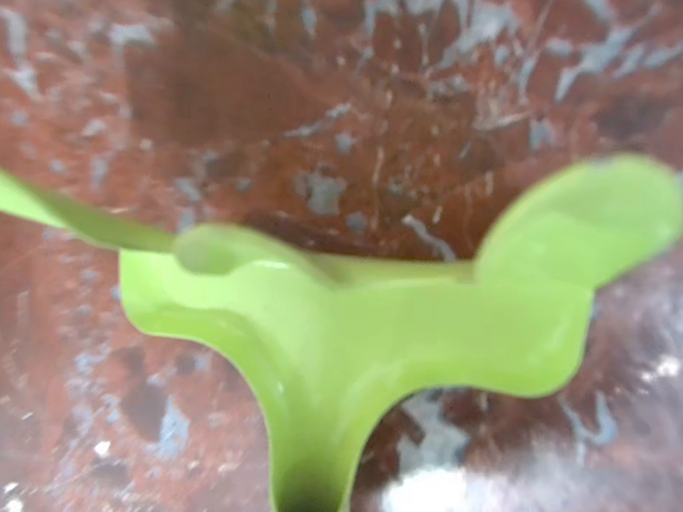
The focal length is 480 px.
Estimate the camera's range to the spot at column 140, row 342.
11.1 centimetres.
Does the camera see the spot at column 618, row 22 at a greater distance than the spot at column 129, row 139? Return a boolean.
False
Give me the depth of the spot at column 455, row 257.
8.7 centimetres.
